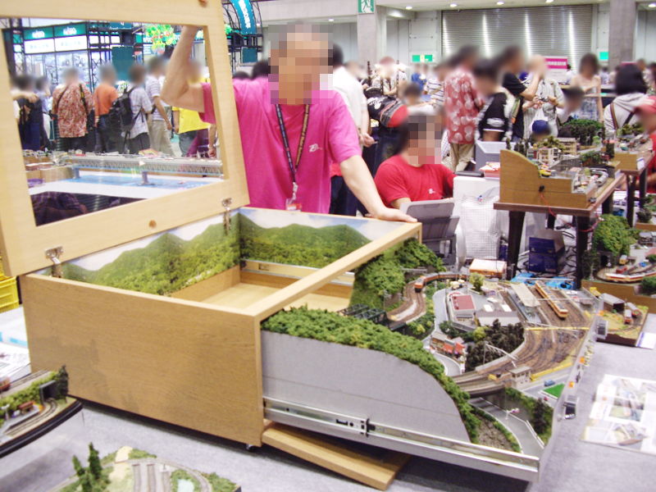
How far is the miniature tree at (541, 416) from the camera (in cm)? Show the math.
Endpoints: (541, 399), (539, 434)
Real span ≈ 6.5 cm
Span in the image = √((541 - 539)² + (434 - 399)²) = 35 px
Focal length ≈ 720 px
Depth = focal length · real span / span in the image = 720 · 6.5 / 35 = 133.7 cm
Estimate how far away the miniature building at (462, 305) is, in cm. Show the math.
Endpoints: (450, 305), (475, 305)
Real span ≈ 6.6 cm
Span in the image = 475 - 450 = 25 px
Depth = focal length · real span / span in the image = 720 · 6.6 / 25 = 190.1 cm
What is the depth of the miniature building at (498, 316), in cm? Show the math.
Endpoints: (475, 318), (519, 318)
Real span ≈ 10.9 cm
Span in the image = 519 - 475 = 44 px
Depth = focal length · real span / span in the image = 720 · 10.9 / 44 = 178.4 cm
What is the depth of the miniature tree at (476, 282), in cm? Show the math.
Endpoints: (476, 273), (477, 291)
Real span ≈ 4.4 cm
Span in the image = √((477 - 476)² + (291 - 273)²) = 18 px
Depth = focal length · real span / span in the image = 720 · 4.4 / 18 = 176.0 cm
